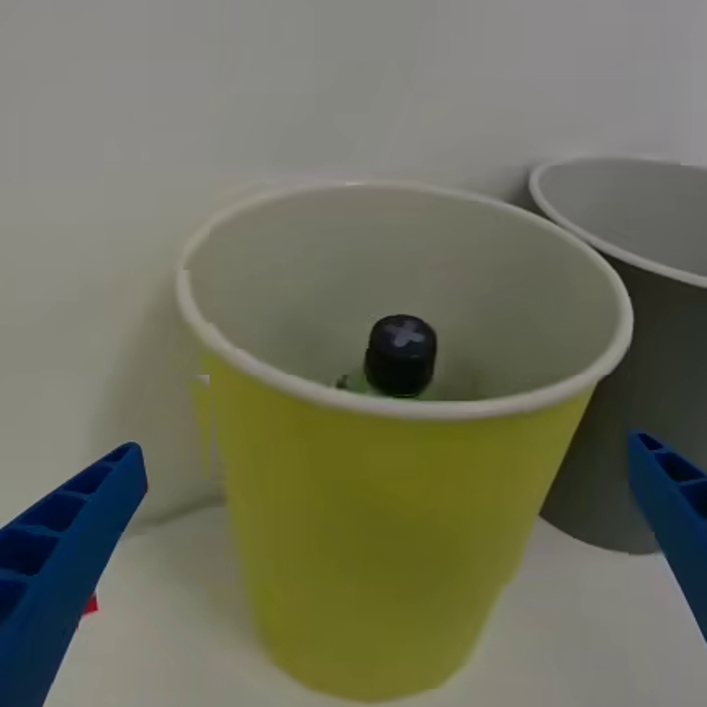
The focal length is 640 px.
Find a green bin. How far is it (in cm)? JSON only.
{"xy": [385, 549], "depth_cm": 26.8}
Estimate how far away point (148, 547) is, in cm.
41.0
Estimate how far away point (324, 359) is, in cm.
40.9
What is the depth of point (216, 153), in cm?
33.6
